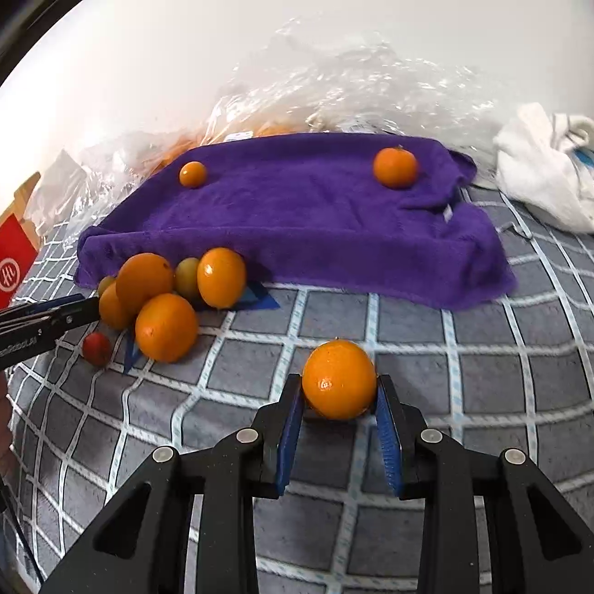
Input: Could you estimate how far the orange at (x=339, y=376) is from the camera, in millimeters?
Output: 104 millimeters
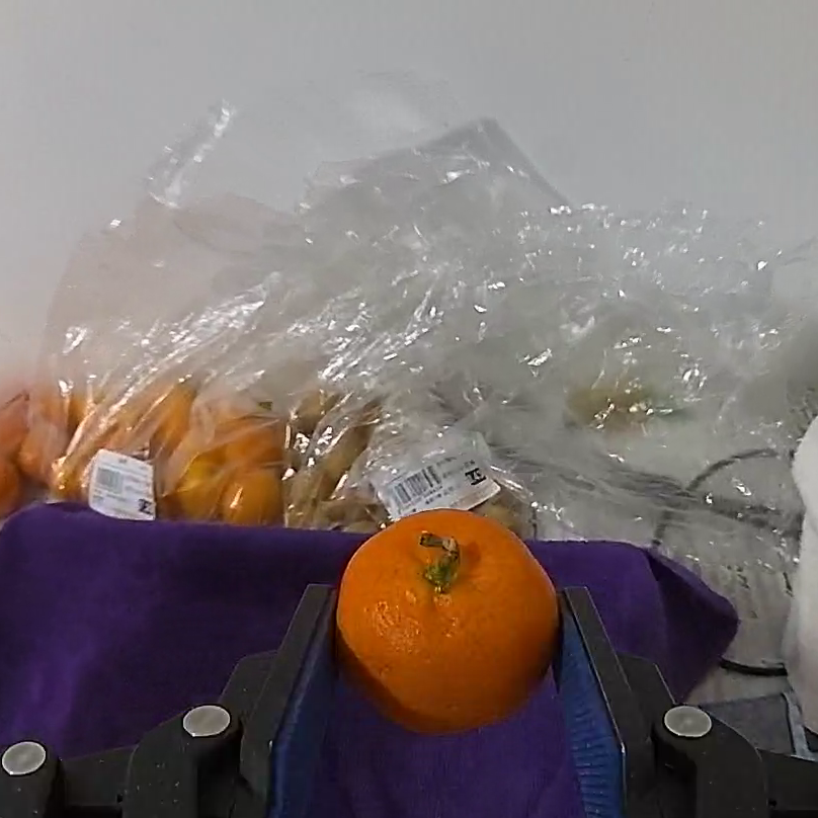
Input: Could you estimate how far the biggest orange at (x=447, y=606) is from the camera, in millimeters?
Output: 99 millimeters
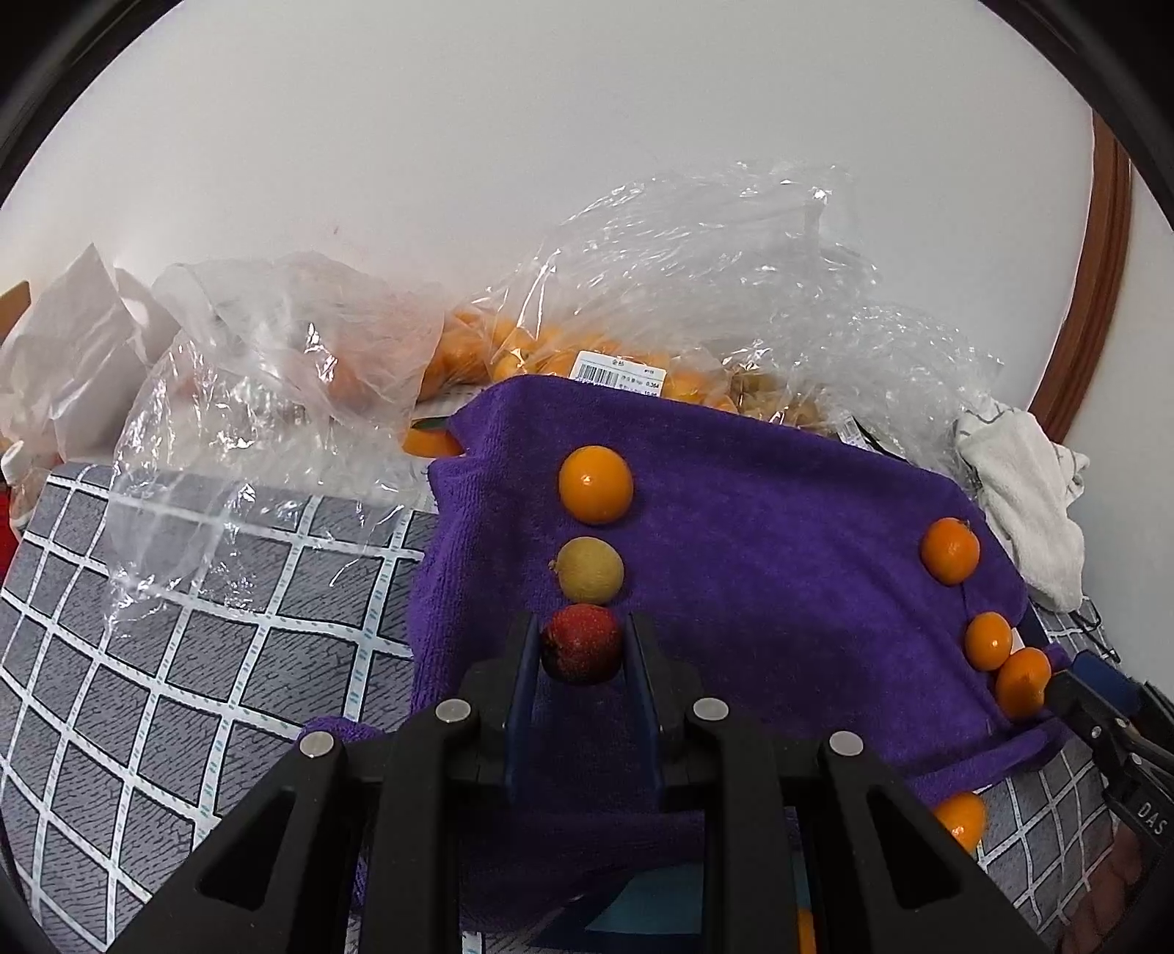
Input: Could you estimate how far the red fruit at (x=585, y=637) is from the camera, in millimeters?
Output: 111 millimeters
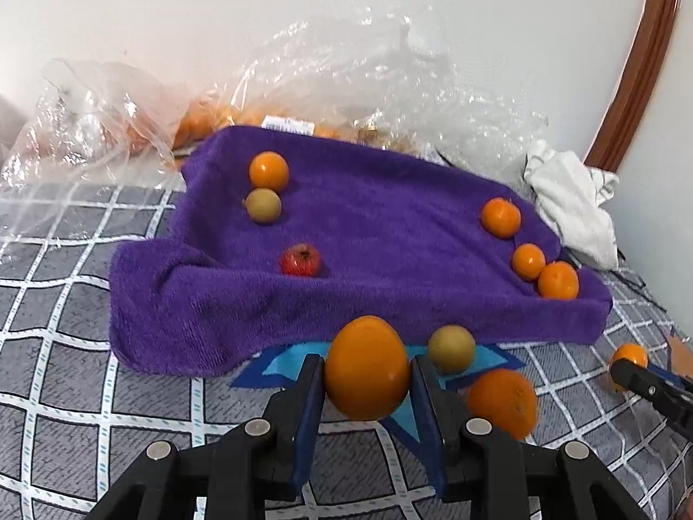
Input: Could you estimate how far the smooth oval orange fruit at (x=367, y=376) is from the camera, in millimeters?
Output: 107 millimeters
